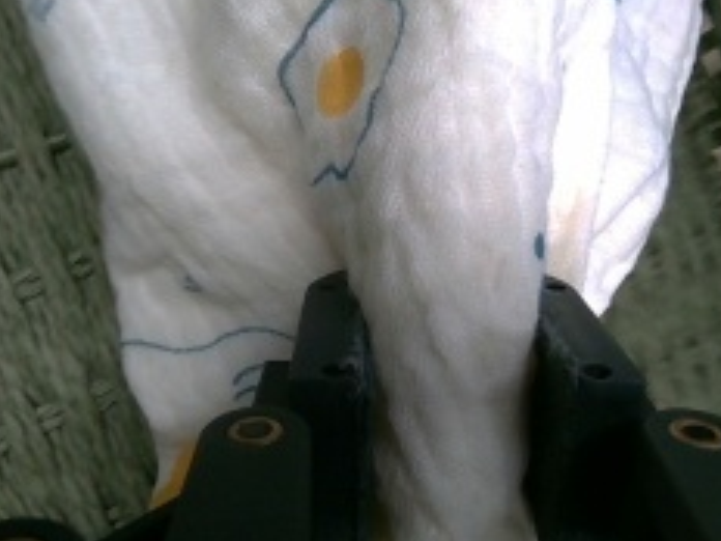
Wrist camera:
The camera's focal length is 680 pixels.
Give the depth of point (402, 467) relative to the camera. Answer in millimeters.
The depth is 87 mm.
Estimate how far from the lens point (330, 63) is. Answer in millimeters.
92 mm.
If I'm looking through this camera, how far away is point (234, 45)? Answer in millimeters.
Approximately 97 mm.
